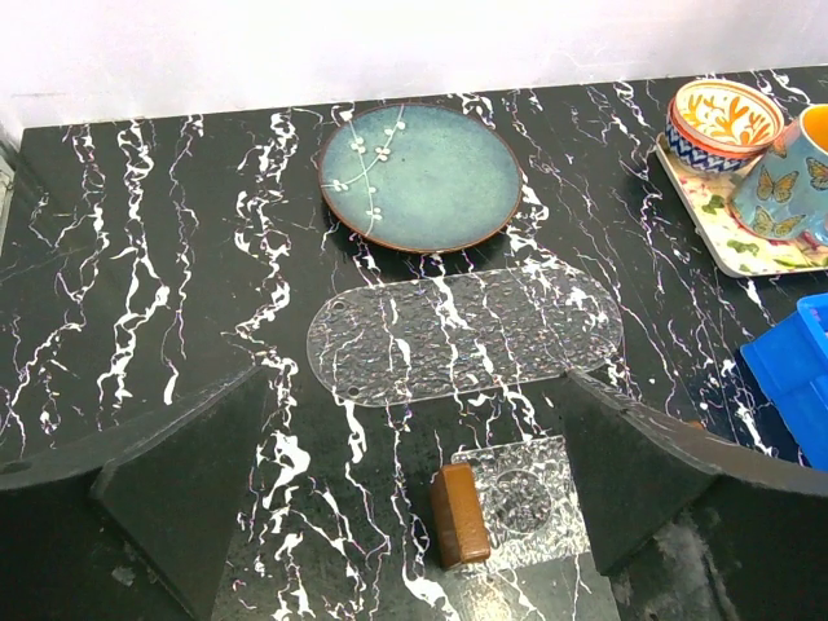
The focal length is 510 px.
Projected onto the approach axis, the distance from the fingertips to the blue bin seen at column 785, row 359 comes to 6.6 inches.
The lateral move that lines the hand up with the blue bin seen at column 785, row 359 is 12.5 inches to the right.
In the pointing direction, the distance still to close between the jaws and the plate seen at column 415, row 175 is 15.3 inches.
